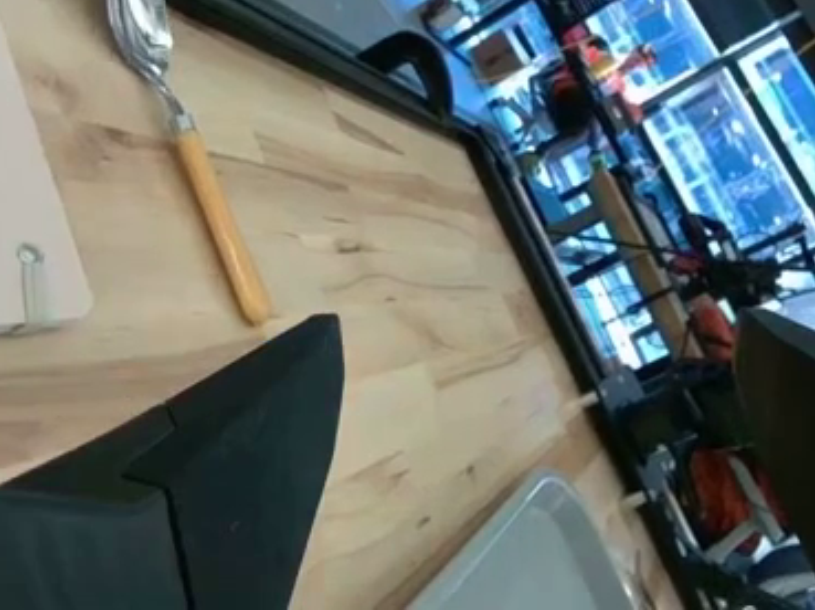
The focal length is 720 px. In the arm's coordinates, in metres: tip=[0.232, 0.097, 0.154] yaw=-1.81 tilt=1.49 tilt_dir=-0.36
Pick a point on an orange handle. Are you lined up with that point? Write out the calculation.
Orange handle: at (252, 299)
Spot straight below the gripper: left of the picture
Error right in the picture ≈ 0.043 m
Error up in the picture ≈ 0.186 m
Picture right, in the arm's axes = (cos(yaw), sin(yaw)) = (cos(-1.81), sin(-1.81)) = (-0.237, -0.972)
Picture up, in the arm's axes = (-sin(yaw), cos(yaw)) = (0.972, -0.237)
Move = error right * picture right + error up * picture up = 0.043 * (-0.237, -0.972) + 0.186 * (0.972, -0.237) = (0.171, -0.086) m
Goal = tip + move = (0.232, 0.097) + (0.171, -0.086) = (0.403, 0.011) m
Distance to move = sqrt(0.171^2 + (-0.086)^2) = 0.191 m
Lined up (within 0.02 m)? 0.191 >= 0.02, so no
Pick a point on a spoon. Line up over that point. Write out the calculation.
Spoon: at (140, 23)
Spot straight below the gripper: left of the picture
Error right in the picture ≈ -0.081 m, ignoring height (the point only appears right of the landing spot because of the viewpoint)
Error up in the picture ≈ 0.252 m
Picture right, in the arm's axes = (cos(yaw), sin(yaw)) = (cos(-1.81), sin(-1.81)) = (-0.237, -0.972)
Picture up, in the arm's axes = (-sin(yaw), cos(yaw)) = (0.972, -0.237)
Move = error right * picture right + error up * picture up = -0.081 * (-0.237, -0.972) + 0.252 * (0.972, -0.237) = (0.264, 0.019) m
Goal = tip + move = (0.232, 0.097) + (0.264, 0.019) = (0.496, 0.116) m
Distance to move = sqrt(0.264^2 + 0.019^2) = 0.265 m
Already lined up (within 0.02 m)? 0.265 >= 0.02, so no
